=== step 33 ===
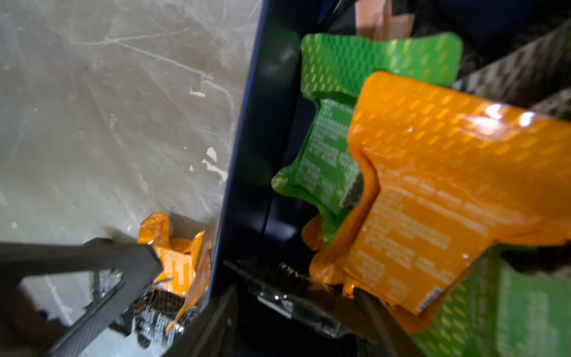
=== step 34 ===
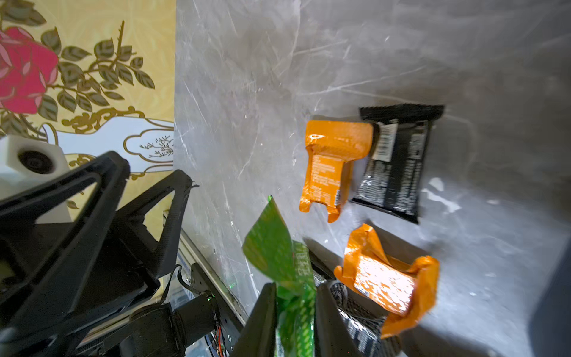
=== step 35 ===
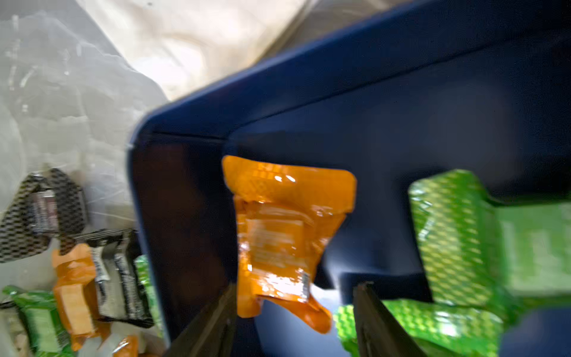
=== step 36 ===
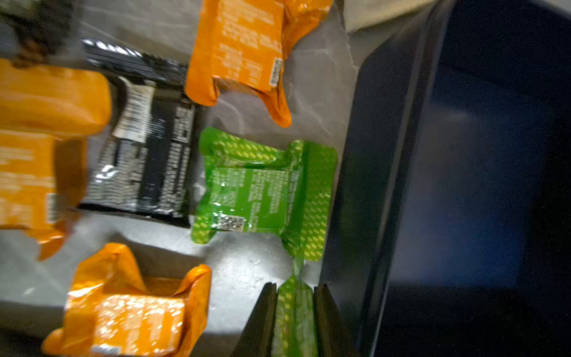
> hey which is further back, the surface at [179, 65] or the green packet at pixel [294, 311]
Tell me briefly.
Looks like the surface at [179, 65].
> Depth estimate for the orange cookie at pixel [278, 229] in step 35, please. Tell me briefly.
About 103 millimetres.
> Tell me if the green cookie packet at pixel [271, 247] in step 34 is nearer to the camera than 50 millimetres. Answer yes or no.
No
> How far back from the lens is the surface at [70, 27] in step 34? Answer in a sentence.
I'd estimate 362 millimetres.
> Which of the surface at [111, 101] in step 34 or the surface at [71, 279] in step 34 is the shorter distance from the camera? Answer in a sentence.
The surface at [71, 279] in step 34 is in front.
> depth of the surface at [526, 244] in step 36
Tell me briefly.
Roughly 177 millimetres from the viewpoint.
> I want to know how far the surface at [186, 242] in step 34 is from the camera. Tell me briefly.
473 millimetres, roughly.
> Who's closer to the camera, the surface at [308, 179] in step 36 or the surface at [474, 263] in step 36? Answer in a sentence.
The surface at [308, 179] in step 36 is closer.
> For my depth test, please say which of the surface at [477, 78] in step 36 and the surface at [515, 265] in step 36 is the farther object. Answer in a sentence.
The surface at [515, 265] in step 36 is the farther one.
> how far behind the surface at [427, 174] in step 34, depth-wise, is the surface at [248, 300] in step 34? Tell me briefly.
About 173 millimetres.
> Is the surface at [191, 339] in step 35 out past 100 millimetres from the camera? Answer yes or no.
No
